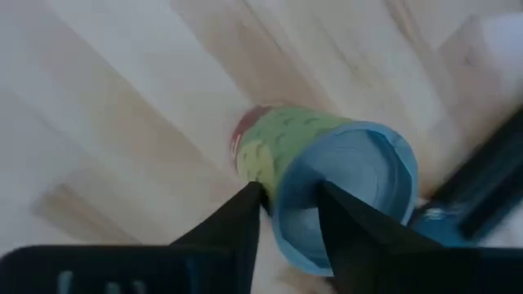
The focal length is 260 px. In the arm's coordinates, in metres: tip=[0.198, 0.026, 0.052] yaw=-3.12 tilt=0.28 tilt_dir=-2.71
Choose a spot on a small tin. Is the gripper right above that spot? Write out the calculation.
Small tin: at (327, 175)
Going straight down, the gripper lands at: (290, 192)
Offset right in the picture ≈ 0.012 m
Offset up in the picture ≈ 0.010 m
Picture right, in the arm's axes = (cos(yaw), sin(yaw)) = (cos(-3.12), sin(-3.12)) = (-1.000, -0.022)
Picture up, in the arm's axes = (-sin(yaw), cos(yaw)) = (0.022, -1.000)
Move = offset right × picture right + offset up × picture up = 0.012 × (-1.000, -0.022) + 0.010 × (0.022, -1.000) = (-0.012, -0.010) m
Goal = tip + move = (0.198, 0.026) + (-0.012, -0.010) = (0.186, 0.016) m
Distance to move = √((-0.012)² + (-0.010)²) = 0.016 m
Lined up (within 0.02 m)? 0.016 < 0.02, so yes
